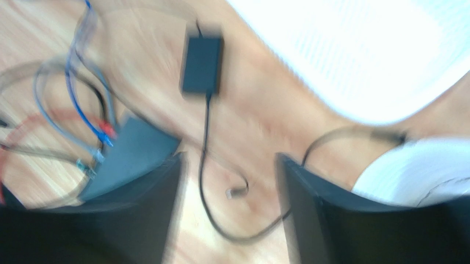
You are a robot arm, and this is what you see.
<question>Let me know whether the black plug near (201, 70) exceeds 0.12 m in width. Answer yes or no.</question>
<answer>no</answer>
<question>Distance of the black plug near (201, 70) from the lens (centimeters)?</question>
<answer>37.4 cm</answer>
